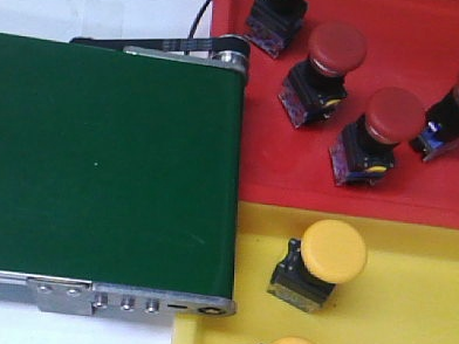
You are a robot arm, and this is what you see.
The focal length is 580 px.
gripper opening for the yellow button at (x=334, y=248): 0.036 m
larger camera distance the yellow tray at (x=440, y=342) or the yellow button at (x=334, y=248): the yellow tray
